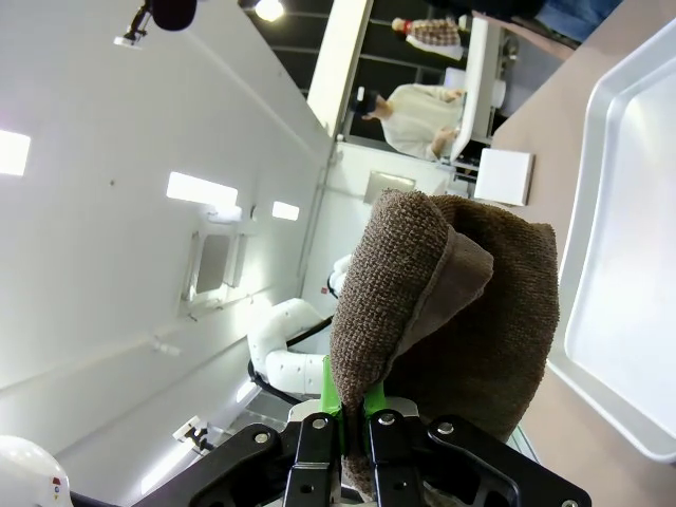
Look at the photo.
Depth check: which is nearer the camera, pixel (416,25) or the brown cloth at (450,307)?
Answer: The brown cloth at (450,307) is closer to the camera.
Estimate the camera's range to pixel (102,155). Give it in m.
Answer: Maybe 1.726 metres.
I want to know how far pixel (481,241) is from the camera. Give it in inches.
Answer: The depth is 5.6 inches.
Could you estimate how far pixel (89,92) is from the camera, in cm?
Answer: Close to 149.6 centimetres.
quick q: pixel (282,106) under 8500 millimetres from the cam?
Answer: Yes
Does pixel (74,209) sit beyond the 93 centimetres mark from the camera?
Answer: Yes
